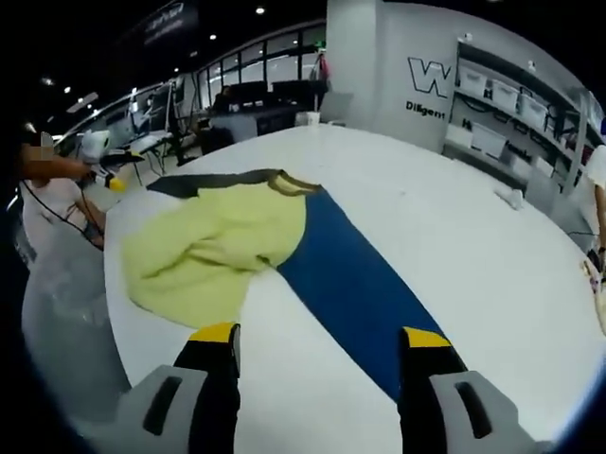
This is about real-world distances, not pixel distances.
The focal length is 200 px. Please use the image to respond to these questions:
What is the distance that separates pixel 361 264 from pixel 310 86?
2.756 metres

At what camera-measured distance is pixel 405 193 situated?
1.422ft

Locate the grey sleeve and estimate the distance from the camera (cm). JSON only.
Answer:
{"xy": [204, 182], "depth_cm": 46.7}

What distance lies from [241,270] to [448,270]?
12.11 inches

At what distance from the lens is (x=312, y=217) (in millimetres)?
345

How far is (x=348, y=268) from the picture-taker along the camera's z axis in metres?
0.265

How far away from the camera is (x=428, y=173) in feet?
1.807

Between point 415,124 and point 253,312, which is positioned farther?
point 415,124

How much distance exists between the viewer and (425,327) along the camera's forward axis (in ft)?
0.637

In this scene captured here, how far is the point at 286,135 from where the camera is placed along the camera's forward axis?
0.824 meters

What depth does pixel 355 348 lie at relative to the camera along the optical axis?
18.4 cm

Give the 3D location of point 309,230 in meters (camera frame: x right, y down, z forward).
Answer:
(-0.007, -0.010, 0.320)

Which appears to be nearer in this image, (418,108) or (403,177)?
(403,177)

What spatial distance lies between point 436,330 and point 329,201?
287 millimetres

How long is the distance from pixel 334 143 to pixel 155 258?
2.318ft

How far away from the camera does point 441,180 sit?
1.714 feet

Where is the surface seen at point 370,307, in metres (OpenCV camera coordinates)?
(0.067, 0.084, 0.220)

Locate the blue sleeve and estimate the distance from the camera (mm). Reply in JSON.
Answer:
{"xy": [359, 283], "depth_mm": 247}

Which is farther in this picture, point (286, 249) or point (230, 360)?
point (286, 249)
